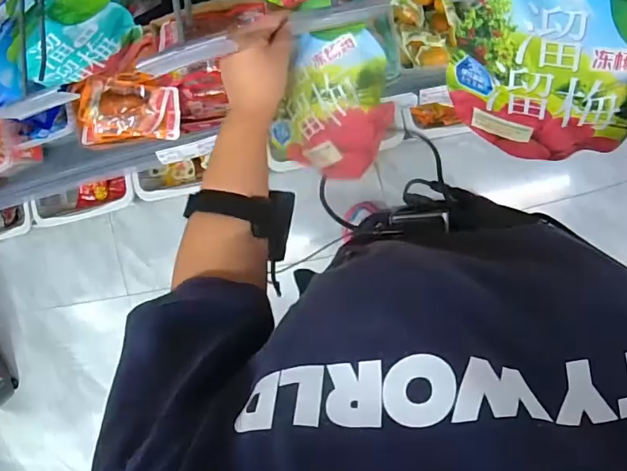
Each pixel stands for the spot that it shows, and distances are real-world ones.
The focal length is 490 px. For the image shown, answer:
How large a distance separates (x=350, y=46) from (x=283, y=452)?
36.6 cm

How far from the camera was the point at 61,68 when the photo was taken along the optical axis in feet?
1.621

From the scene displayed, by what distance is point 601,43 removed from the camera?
25.0 centimetres

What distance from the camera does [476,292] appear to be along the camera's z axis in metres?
0.233

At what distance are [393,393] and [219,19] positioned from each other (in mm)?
666

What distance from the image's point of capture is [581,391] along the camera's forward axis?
183 millimetres

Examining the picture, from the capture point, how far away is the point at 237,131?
0.426 meters

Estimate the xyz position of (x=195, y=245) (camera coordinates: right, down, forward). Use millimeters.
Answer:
(-97, 10, 394)

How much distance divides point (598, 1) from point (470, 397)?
23.8cm

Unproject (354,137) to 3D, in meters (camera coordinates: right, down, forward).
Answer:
(0.040, -0.097, 0.477)

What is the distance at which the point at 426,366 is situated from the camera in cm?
20.3

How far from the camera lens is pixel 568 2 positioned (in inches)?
9.39

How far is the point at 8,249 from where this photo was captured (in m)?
1.551

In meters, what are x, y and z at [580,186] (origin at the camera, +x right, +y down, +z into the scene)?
(0.938, -0.153, 1.524)

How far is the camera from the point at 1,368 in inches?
59.32
